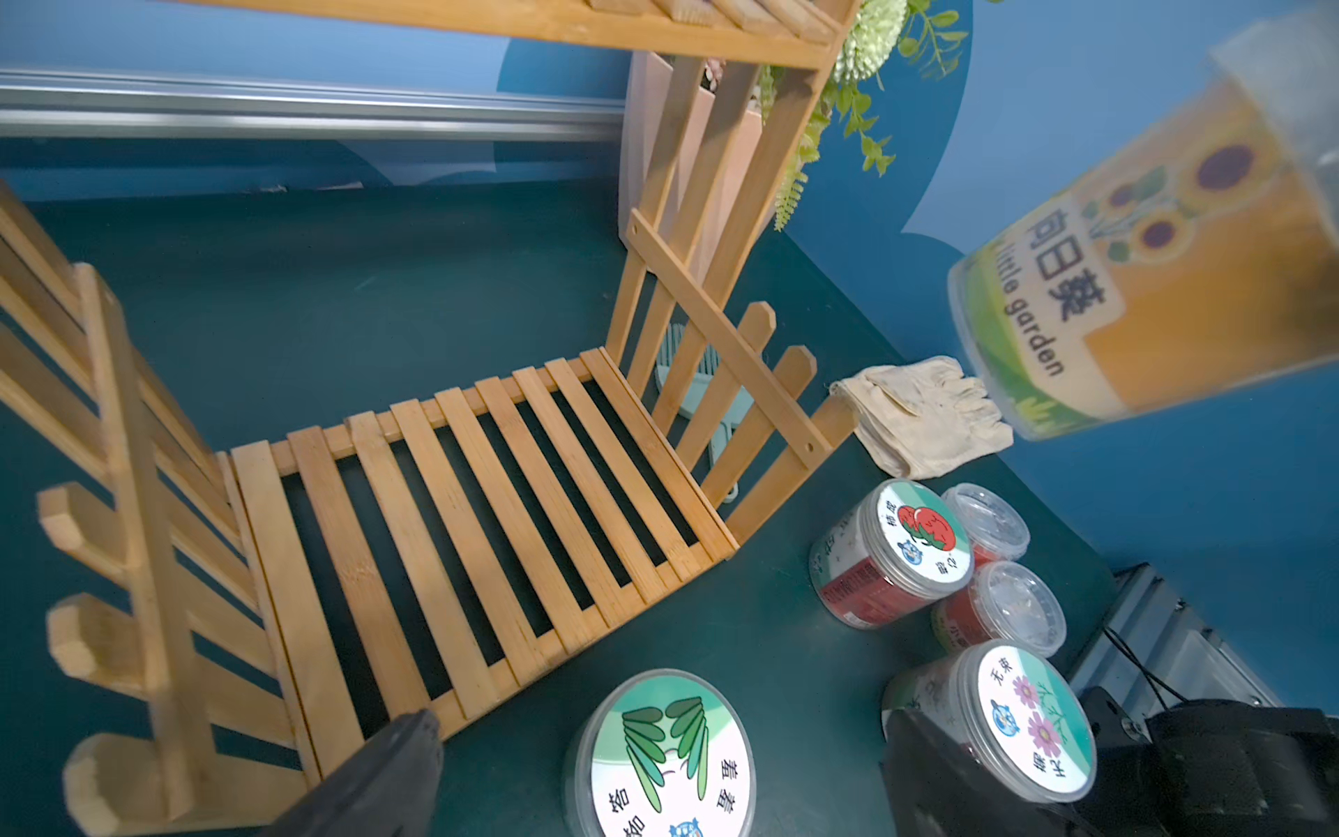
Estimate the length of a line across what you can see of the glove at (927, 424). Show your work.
Actual size ≈ 12.8 cm
Edges: (903, 366), (948, 472)
Size in pixels = √((948 - 903)² + (472 - 366)²) = 115 px
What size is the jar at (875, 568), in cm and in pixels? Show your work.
Actual size ≈ 11.2 cm
Edges: (825, 605), (952, 513)
Size in pixels = √((952 - 825)² + (605 - 513)²) = 157 px
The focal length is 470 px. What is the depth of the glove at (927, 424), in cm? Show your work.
Depth = focal length × actual size / size in pixels = 470 × 12.8 / 115 = 52.3 cm
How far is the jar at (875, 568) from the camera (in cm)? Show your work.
Depth = focal length × actual size / size in pixels = 470 × 11.2 / 157 = 33.5 cm
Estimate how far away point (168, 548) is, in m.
0.160
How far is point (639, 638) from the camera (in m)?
0.318
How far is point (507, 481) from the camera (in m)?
0.327
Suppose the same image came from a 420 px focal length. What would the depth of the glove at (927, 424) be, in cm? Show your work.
Depth = focal length × actual size / size in pixels = 420 × 12.8 / 115 = 46.7 cm
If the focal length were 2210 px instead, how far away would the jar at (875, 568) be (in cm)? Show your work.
Depth = focal length × actual size / size in pixels = 2210 × 11.2 / 157 = 157.7 cm
